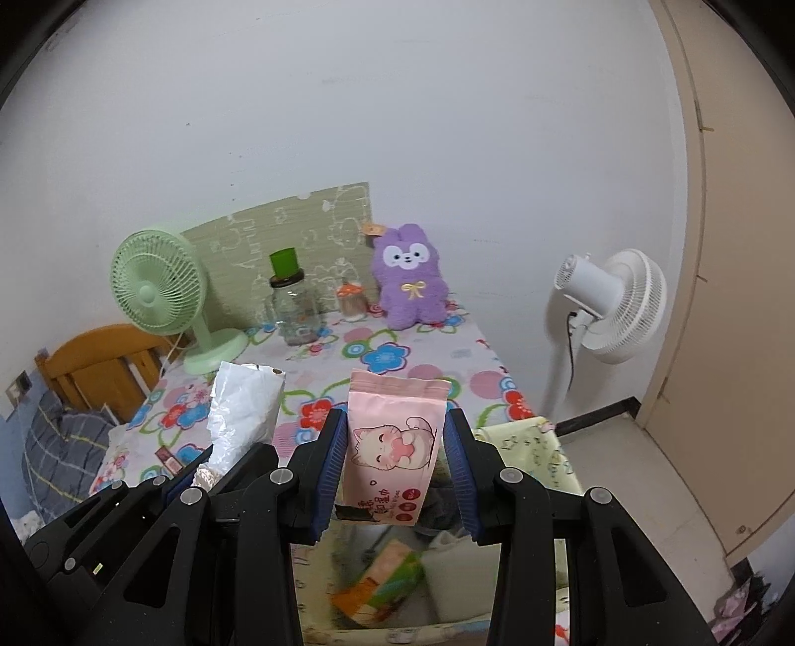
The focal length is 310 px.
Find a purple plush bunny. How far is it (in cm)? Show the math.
Position in the image: (407, 274)
Edges: (379, 283), (439, 269)
Apparent span = sqrt((439 - 379)^2 + (283 - 269)^2) = 62 px
Physical span: about 12.1 cm
Distance from the camera = focal length * physical span / apparent span = 310 * 12.1 / 62 = 60.5 cm
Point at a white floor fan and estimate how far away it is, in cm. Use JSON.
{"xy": [619, 297], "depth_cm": 54.9}
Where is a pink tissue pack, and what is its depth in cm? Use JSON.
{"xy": [396, 416], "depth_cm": 11.8}
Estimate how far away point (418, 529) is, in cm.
21.8
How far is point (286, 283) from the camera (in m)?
0.53
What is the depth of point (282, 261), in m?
0.52
